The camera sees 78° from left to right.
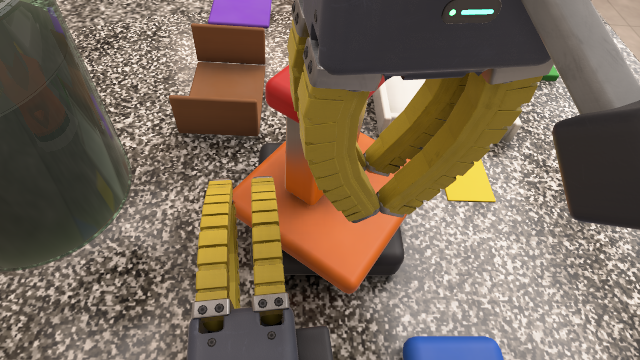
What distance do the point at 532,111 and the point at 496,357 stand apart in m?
0.391

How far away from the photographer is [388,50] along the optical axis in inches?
5.02

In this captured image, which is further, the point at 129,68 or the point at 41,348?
the point at 129,68

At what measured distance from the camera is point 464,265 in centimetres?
42.6

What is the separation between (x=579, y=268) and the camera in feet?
1.430

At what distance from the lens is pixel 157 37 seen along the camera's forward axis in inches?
24.38

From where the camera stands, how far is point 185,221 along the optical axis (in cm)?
42.9

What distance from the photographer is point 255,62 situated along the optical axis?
1.927 feet

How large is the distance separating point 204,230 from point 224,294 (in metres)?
0.043

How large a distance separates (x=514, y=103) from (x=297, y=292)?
28.7 centimetres

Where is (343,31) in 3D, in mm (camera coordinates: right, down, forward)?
(7, -45, 119)

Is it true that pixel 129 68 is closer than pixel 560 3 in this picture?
No

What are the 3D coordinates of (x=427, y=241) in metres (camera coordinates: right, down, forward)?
(0.119, 0.068, 0.440)

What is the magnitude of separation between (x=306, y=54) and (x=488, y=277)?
0.366m

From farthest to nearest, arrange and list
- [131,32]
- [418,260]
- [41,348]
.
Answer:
[131,32] → [418,260] → [41,348]

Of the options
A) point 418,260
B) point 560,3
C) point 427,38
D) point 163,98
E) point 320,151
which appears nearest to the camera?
point 560,3

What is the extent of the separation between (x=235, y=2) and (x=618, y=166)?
2.328ft

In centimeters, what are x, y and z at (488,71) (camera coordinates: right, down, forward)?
(6.4, -4.1, 15.1)

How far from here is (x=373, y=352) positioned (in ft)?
1.194

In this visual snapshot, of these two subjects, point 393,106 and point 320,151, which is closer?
point 320,151

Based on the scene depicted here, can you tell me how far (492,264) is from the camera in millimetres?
430

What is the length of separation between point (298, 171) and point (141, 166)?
0.228 m

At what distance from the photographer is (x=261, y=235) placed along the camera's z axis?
228 millimetres
